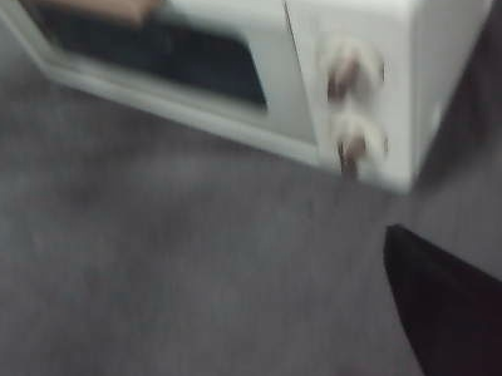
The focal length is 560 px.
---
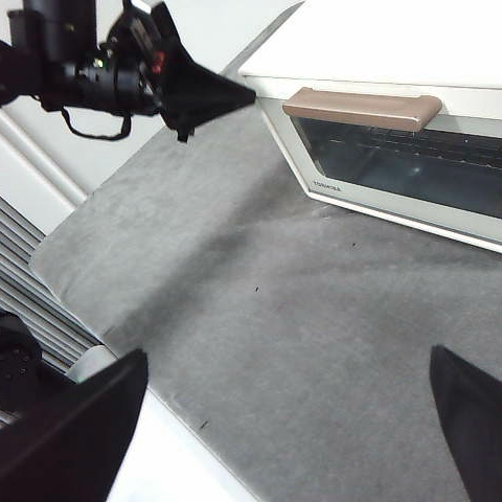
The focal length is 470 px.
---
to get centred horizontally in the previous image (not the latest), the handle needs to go right.
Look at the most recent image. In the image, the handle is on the right.
